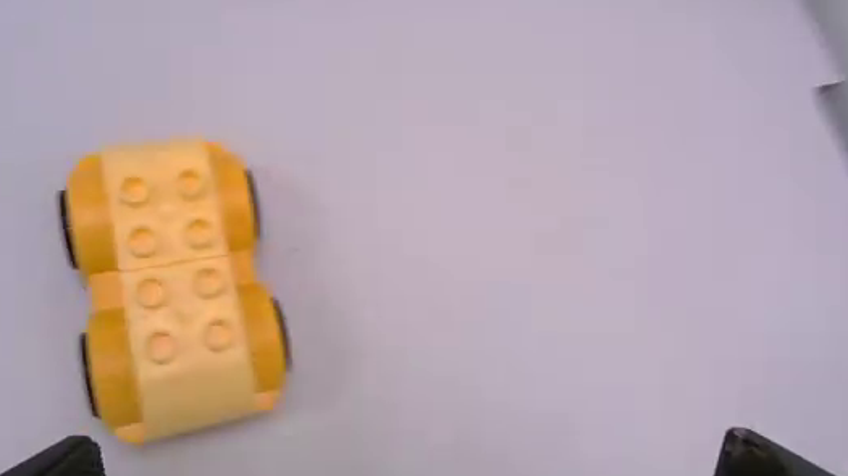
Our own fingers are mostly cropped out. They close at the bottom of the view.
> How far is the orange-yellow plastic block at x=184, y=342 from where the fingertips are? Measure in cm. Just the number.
10.8
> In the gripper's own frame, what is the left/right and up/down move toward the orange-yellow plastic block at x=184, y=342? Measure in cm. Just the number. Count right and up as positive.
[-6.4, -3.4]
